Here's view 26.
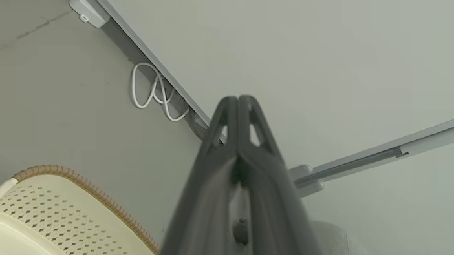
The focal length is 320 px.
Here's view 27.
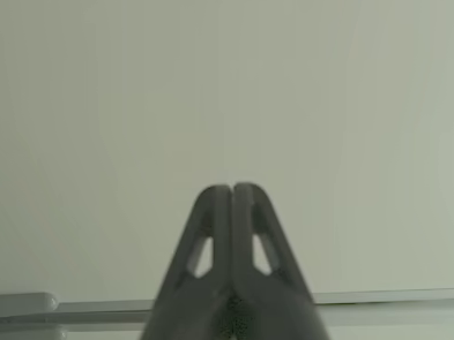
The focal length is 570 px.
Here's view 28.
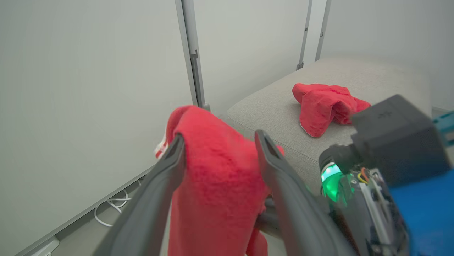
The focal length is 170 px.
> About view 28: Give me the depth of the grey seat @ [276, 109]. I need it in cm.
55.9 centimetres.
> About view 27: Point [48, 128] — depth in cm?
76.9 centimetres.
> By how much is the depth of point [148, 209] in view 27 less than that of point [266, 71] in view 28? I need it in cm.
35.7 centimetres.
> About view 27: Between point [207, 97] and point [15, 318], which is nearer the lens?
Point [207, 97].
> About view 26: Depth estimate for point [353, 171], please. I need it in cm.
96.6 centimetres.
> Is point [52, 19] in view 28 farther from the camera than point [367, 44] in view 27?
Nope.
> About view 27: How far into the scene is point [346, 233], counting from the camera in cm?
86.5 centimetres.
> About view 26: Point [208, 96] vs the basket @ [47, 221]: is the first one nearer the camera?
Nope.
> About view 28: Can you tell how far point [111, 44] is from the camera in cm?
51.3 centimetres.
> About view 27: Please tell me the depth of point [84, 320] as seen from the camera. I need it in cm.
98.0 centimetres.
